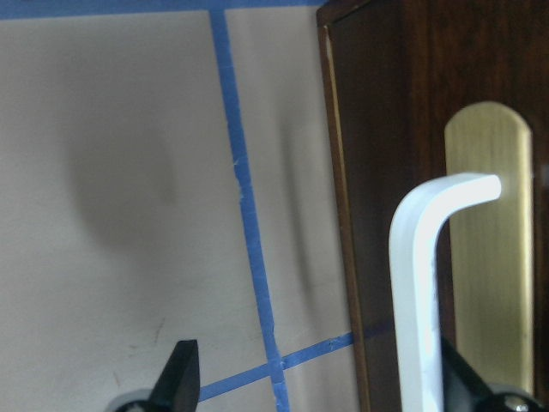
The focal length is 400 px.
jaw alignment to the brass plate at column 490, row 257: right: 65 mm, up: 41 mm
the white bent handle up/down from approach axis (gripper frame): up: 31 mm
lateral correction for the white bent handle: right: 35 mm
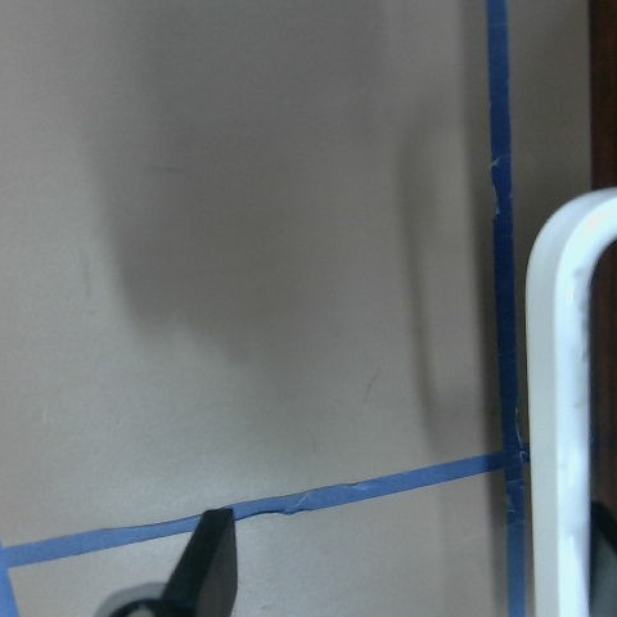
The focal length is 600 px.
jaw alignment to the bent white handle at column 555, row 386: right: 36 mm, up: 41 mm
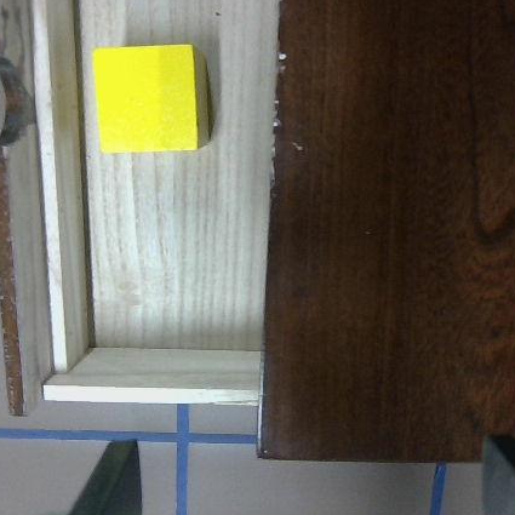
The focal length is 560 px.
jaw alignment to the small bright yellow cube block: left: 69 mm, up: 117 mm
